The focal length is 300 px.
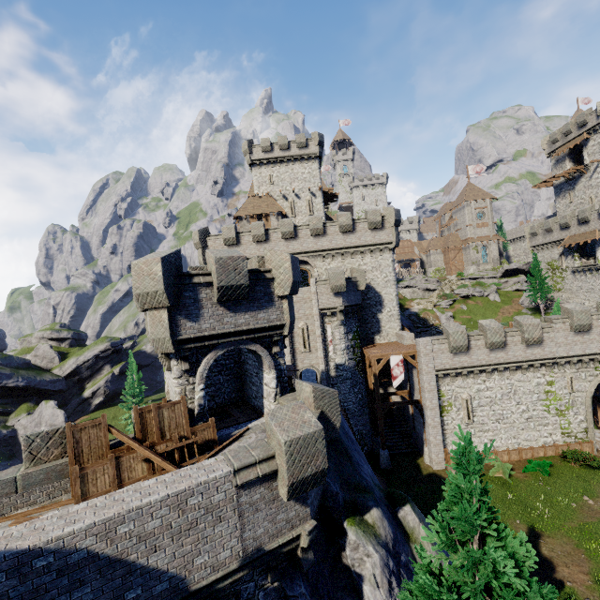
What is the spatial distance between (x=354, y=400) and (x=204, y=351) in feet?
63.8

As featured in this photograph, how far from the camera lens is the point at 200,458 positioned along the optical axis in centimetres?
1072

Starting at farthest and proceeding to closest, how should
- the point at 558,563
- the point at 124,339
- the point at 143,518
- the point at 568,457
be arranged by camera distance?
the point at 124,339 → the point at 568,457 → the point at 558,563 → the point at 143,518

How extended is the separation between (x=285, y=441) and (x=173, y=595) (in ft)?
14.2

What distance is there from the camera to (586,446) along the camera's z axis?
2498 centimetres

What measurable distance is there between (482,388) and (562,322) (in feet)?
27.4

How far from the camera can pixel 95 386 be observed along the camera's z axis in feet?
185

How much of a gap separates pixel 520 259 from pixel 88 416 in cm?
9842

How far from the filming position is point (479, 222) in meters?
65.2

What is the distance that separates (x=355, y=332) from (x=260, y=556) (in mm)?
22019

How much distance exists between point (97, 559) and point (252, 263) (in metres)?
12.5

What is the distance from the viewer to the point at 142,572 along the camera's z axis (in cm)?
696

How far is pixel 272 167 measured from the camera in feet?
143

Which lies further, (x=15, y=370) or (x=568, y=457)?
(x=15, y=370)

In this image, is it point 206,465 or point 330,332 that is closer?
point 206,465

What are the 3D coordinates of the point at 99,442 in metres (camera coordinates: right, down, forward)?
(-6.59, 4.68, 9.88)

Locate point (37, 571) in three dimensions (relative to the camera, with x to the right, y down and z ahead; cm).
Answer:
(-531, 550, 608)

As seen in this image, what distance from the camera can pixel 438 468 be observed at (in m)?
24.8

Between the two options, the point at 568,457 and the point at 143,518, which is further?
the point at 568,457

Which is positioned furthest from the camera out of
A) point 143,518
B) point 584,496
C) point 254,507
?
point 584,496

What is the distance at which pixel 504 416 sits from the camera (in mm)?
25250

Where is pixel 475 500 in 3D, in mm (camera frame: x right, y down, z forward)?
(3635, 4139, 6203)

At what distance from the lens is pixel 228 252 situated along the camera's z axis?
500 inches
